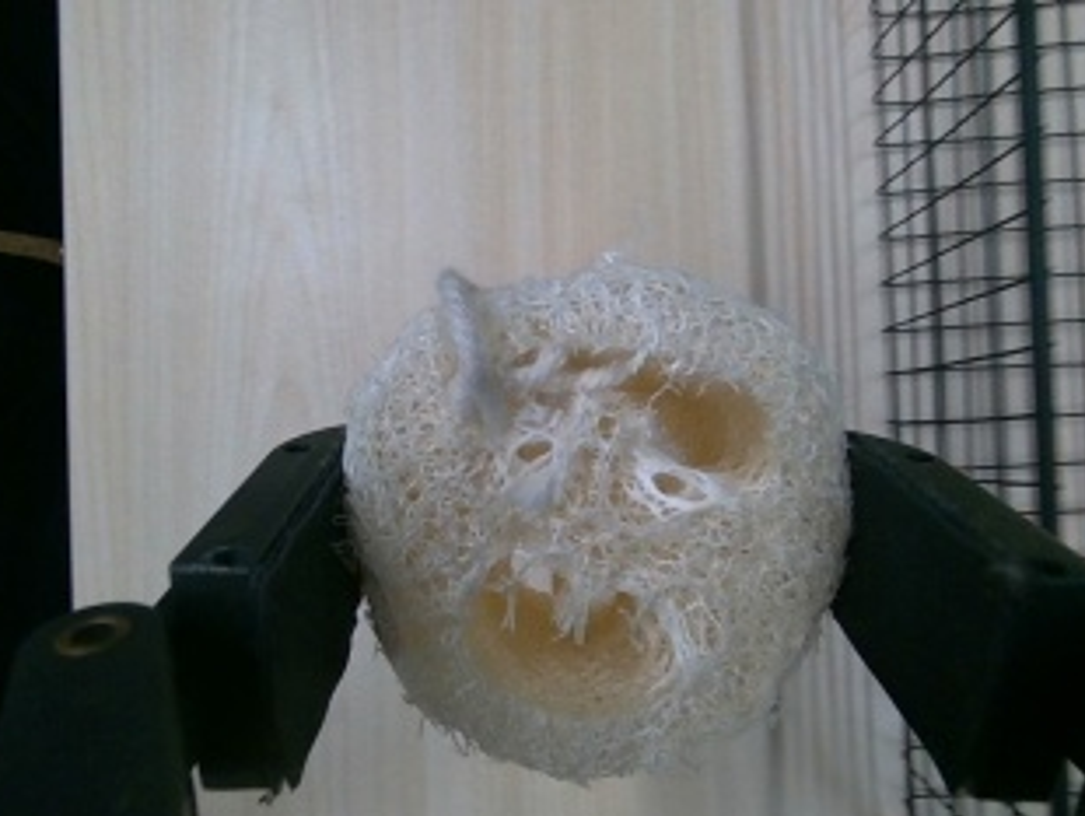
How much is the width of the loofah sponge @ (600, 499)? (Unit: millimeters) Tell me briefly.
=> I'd estimate 49 millimeters.
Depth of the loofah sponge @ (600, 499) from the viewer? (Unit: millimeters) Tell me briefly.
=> The depth is 72 millimeters.
